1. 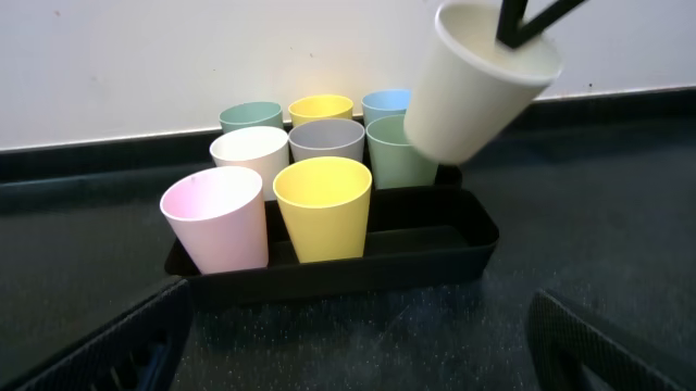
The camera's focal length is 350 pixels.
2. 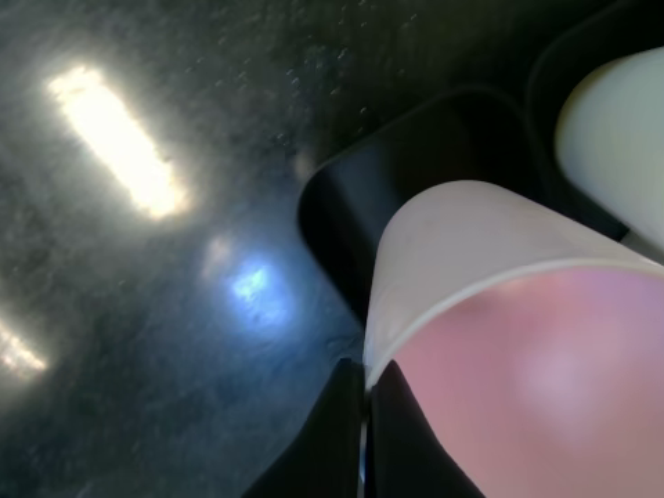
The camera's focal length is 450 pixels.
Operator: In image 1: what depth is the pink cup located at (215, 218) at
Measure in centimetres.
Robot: 23.7 centimeters
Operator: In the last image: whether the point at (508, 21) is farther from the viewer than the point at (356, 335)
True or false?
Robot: false
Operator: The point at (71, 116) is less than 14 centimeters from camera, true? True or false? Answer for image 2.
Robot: false
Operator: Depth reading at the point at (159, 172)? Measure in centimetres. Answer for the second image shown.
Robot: 19.3 centimeters
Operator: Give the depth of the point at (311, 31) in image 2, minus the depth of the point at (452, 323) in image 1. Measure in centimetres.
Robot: -7.7 centimeters
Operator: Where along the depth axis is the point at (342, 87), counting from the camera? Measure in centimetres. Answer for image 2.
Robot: 19.1 centimeters
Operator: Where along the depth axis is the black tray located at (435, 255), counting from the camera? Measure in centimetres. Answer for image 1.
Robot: 26.1 centimeters
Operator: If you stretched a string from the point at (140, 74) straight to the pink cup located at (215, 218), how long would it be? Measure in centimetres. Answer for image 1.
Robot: 32.5 centimeters
